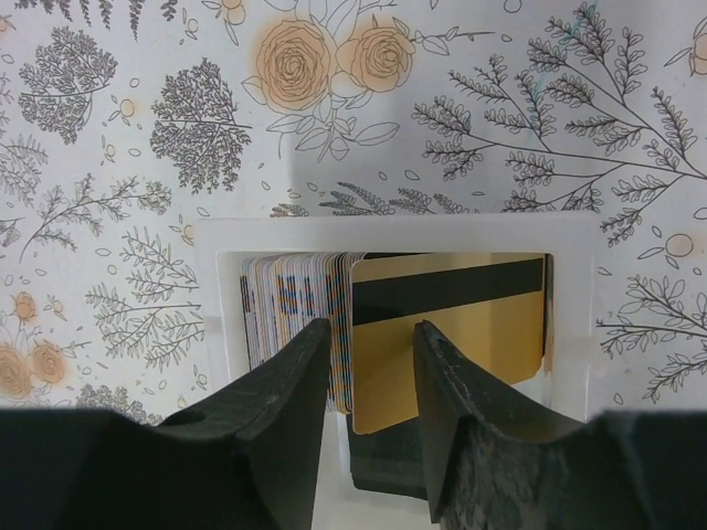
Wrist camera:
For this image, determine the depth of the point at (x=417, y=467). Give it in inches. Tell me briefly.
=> Its depth is about 8.8 inches.
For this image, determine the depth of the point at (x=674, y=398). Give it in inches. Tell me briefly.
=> Its depth is about 7.2 inches.
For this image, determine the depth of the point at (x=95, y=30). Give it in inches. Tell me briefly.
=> Its depth is about 9.9 inches.
